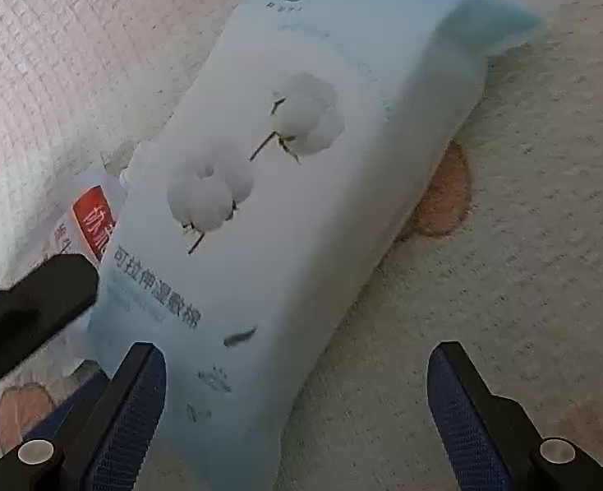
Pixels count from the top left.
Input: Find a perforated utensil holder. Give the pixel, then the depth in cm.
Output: not visible
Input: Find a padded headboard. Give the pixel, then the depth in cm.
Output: padded headboard not found
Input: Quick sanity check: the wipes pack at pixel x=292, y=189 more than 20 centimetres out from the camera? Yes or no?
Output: no
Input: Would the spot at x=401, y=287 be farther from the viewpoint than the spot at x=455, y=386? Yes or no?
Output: yes
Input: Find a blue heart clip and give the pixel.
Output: no blue heart clip in view
